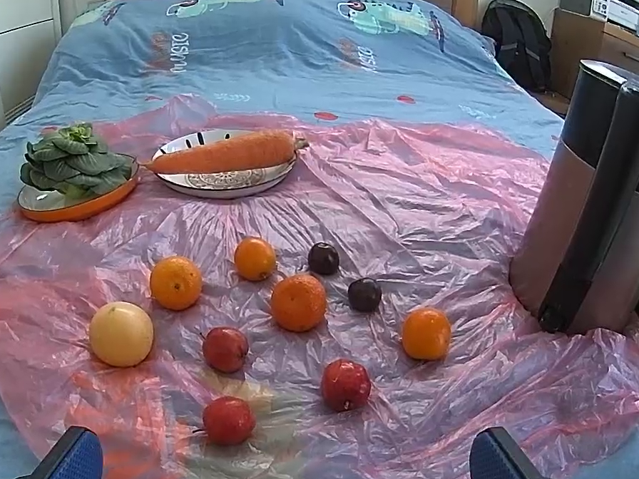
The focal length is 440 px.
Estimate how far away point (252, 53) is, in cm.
102.4
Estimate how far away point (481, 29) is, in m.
1.470
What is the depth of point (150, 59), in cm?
102.1
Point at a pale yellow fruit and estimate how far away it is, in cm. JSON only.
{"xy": [119, 326], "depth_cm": 30.8}
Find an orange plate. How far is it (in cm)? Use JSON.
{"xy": [67, 214], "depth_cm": 46.0}
